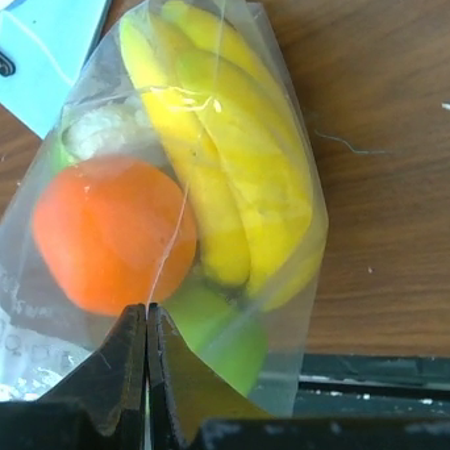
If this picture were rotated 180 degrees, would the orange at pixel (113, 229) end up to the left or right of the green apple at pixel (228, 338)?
right
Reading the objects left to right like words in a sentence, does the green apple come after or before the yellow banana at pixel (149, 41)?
after
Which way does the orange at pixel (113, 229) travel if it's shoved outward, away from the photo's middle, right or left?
left
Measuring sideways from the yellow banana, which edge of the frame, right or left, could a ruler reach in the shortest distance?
left
